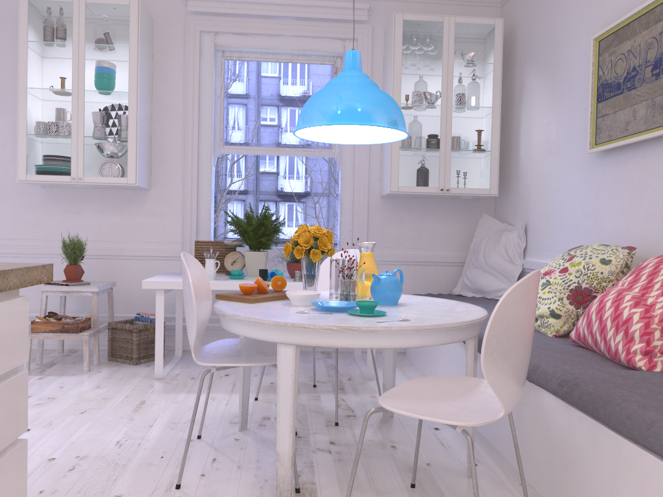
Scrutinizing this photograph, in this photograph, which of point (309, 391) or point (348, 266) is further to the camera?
point (309, 391)

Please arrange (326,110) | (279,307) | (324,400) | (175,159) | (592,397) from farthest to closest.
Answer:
1. (175,159)
2. (324,400)
3. (326,110)
4. (279,307)
5. (592,397)

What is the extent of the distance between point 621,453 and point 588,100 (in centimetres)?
226

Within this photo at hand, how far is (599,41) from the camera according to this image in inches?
119

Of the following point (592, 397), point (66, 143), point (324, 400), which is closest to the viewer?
point (592, 397)

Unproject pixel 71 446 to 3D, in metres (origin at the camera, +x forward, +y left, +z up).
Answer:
(2.44, 1.10, -0.84)

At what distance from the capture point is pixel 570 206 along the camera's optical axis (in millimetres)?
3428

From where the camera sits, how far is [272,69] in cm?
464

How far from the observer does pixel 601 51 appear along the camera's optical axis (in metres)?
3.00

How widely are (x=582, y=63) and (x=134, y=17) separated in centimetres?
296

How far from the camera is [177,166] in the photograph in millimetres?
4455

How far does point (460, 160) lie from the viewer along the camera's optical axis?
13.9 feet

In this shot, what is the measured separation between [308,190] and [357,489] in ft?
19.8

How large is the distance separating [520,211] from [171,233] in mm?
2639

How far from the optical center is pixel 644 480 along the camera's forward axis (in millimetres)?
1489

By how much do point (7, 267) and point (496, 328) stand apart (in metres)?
1.16

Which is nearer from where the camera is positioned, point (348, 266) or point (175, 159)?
point (348, 266)

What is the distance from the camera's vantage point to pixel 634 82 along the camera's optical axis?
8.89ft

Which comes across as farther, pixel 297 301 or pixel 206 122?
pixel 206 122

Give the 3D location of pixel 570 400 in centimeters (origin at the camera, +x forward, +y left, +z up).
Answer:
(186, -77, -49)

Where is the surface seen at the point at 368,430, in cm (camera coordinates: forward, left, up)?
(272, -17, -86)

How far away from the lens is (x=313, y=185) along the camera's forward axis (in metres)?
7.88

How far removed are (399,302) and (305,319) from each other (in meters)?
0.69
